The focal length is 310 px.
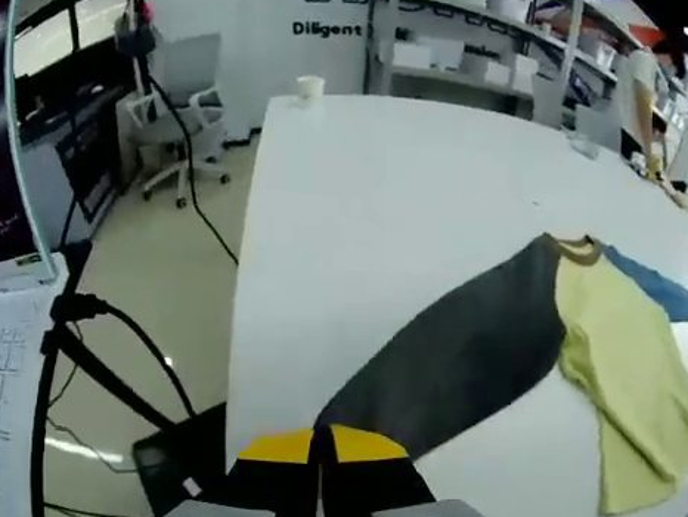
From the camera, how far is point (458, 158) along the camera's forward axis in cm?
58.2

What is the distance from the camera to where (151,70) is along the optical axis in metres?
1.60

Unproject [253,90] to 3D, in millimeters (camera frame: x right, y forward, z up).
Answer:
(-695, 2163, 1345)

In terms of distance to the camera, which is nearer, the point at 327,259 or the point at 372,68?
the point at 327,259

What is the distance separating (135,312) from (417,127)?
51.45 inches

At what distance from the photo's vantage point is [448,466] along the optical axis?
0.20 m

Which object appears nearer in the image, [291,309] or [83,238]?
[291,309]

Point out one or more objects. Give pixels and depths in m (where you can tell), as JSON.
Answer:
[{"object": "blue sleeve", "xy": [662, 287]}, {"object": "brown collar", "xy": [573, 244], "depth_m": 0.416}, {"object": "white table", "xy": [366, 213], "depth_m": 0.419}]

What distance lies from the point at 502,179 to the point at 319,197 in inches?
14.35

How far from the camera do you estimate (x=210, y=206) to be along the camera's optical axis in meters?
1.70

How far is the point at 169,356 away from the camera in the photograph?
3.371 feet

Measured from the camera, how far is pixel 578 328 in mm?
266

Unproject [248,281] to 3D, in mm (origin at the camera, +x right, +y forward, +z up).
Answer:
(-100, 320, -23)

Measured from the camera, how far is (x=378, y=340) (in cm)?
28.0

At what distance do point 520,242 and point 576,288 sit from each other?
0.353 ft

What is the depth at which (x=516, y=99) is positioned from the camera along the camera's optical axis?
230.1cm

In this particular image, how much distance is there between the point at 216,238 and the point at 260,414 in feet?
4.72

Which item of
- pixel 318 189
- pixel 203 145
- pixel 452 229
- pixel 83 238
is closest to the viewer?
pixel 452 229
